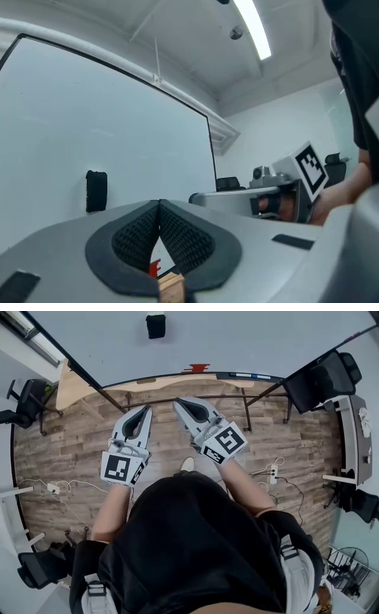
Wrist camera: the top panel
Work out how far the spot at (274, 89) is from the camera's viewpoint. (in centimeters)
300.2 cm

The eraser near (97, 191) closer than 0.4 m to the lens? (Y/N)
Y

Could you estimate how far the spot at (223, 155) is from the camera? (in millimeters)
3497 mm

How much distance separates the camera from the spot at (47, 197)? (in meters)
0.186 m

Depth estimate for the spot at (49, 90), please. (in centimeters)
20.7 cm

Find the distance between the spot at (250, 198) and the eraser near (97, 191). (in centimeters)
35.0 cm

